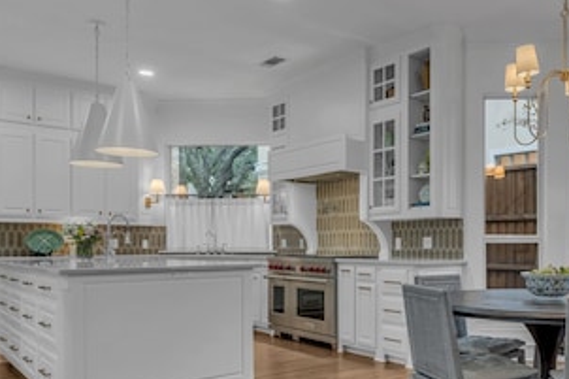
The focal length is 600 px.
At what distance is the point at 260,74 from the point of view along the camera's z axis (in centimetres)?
700

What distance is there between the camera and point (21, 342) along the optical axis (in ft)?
15.5

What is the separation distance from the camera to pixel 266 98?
7945mm

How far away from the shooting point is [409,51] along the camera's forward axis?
5.45m

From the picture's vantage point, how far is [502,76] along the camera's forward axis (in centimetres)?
519

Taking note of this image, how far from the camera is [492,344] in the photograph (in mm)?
3106

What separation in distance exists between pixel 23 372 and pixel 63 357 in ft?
4.34

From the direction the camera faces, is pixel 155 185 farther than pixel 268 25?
Yes

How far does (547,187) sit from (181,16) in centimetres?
338

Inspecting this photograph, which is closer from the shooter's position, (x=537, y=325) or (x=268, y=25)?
(x=537, y=325)

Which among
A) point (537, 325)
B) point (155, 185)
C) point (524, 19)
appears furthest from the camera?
point (155, 185)

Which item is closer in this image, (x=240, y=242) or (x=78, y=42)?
(x=78, y=42)

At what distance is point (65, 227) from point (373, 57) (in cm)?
384

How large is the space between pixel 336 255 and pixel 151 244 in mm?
2717

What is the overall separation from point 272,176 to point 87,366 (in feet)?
12.5

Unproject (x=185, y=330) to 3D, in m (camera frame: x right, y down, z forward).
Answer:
(-0.61, 0.91, 3.93)

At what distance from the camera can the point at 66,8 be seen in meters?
5.37

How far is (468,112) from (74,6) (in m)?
3.32

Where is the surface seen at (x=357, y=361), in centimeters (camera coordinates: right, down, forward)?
(65, 152, 520)

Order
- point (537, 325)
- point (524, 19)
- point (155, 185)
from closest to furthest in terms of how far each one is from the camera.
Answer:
point (537, 325), point (524, 19), point (155, 185)

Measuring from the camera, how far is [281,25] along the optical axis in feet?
17.8

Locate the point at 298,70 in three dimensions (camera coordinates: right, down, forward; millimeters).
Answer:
(195, -1272, 6794)

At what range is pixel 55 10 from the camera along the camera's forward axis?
543cm
